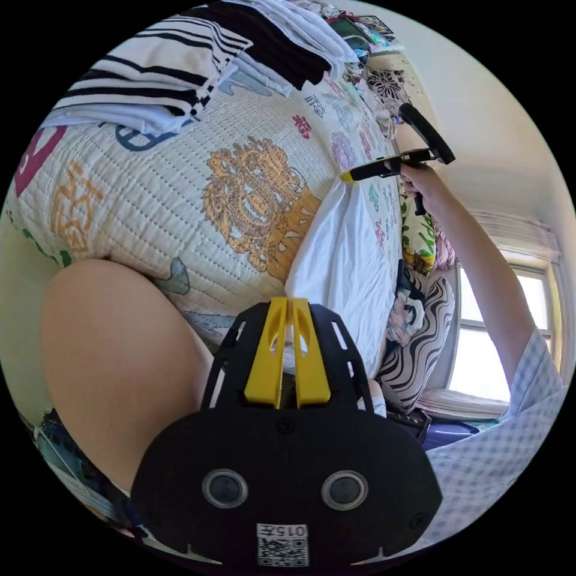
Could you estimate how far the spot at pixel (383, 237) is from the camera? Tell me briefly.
0.432 m from the camera.
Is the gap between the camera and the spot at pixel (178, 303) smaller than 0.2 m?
Yes.
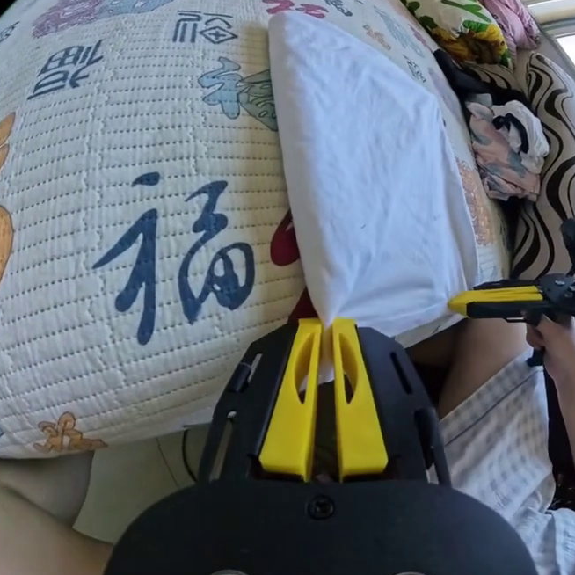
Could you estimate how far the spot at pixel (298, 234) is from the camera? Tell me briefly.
0.135 m from the camera.
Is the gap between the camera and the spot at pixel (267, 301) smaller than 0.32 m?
Yes.
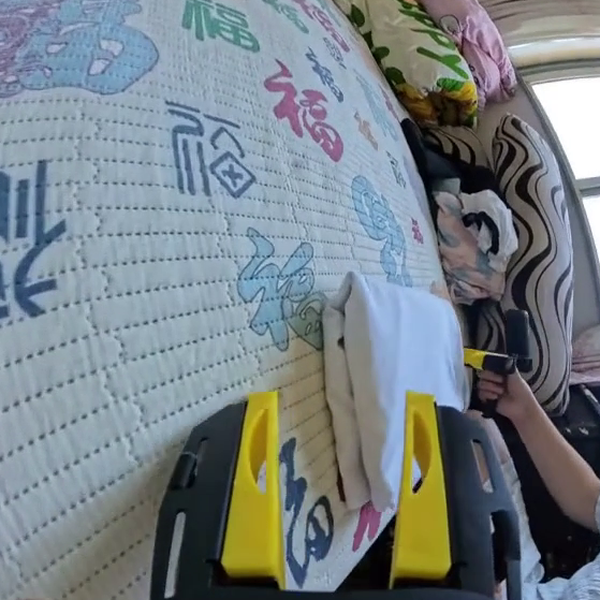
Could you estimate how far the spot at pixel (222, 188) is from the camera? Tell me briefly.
0.148 m from the camera.
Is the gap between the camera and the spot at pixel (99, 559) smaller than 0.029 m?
No.
